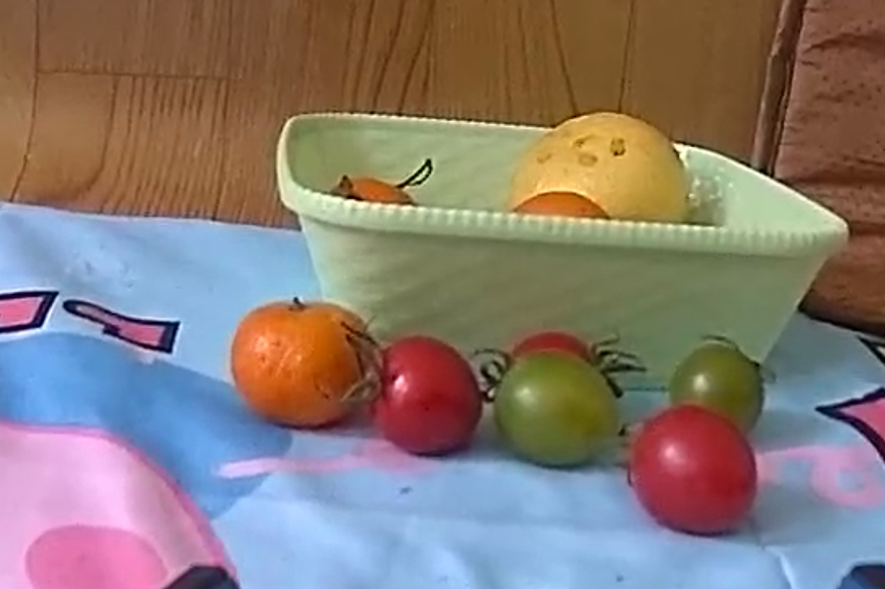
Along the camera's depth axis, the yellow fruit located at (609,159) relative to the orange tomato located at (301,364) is farther.
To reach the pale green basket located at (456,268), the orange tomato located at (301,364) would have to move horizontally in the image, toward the right.
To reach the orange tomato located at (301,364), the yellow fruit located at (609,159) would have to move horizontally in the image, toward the left.
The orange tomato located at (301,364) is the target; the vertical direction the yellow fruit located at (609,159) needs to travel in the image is down.
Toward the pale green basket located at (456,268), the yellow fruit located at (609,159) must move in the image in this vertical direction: down.
